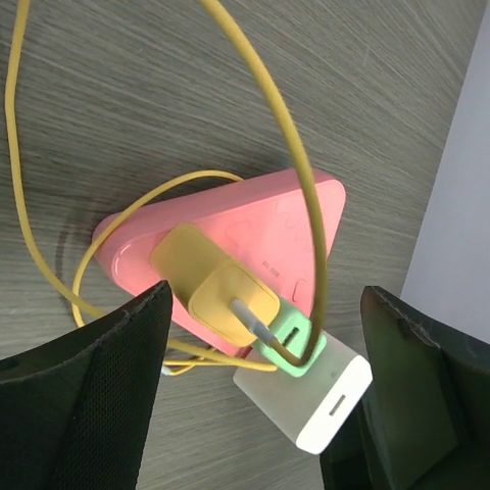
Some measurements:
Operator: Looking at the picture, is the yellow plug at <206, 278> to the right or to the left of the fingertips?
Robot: left
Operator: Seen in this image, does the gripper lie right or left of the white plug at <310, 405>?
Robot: left
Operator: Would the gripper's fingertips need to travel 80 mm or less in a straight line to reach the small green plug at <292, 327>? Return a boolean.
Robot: True
